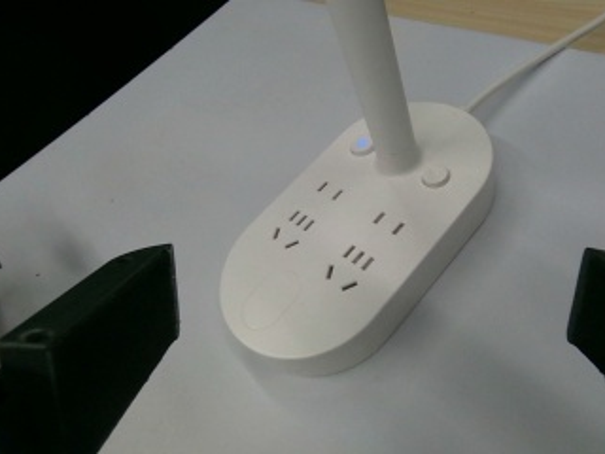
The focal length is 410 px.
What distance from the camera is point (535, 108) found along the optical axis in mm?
253

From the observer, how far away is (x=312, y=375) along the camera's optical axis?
0.673 ft

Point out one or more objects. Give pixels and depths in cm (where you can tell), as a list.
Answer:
- stem [375,76]: 17.8 cm
- white cord [545,57]
- plain round button [437,176]: 21.0 cm

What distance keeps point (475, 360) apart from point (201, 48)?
17.45 inches

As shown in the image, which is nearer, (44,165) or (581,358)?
(581,358)

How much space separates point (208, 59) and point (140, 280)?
429mm

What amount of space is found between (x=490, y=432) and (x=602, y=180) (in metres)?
0.14

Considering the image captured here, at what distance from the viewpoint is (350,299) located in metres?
0.19

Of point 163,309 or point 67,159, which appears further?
point 67,159

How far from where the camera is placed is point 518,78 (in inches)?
10.75

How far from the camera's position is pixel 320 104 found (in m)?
0.34

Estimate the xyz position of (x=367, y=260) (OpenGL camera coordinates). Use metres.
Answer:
(0.032, -0.016, -0.201)

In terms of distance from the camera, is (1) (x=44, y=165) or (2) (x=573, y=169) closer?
(2) (x=573, y=169)

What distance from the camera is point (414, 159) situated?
0.720ft

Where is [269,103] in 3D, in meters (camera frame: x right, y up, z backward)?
(-0.029, 0.109, -0.364)

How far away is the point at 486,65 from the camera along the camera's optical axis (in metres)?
0.29

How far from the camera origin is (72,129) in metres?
0.48

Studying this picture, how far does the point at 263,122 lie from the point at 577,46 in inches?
9.62
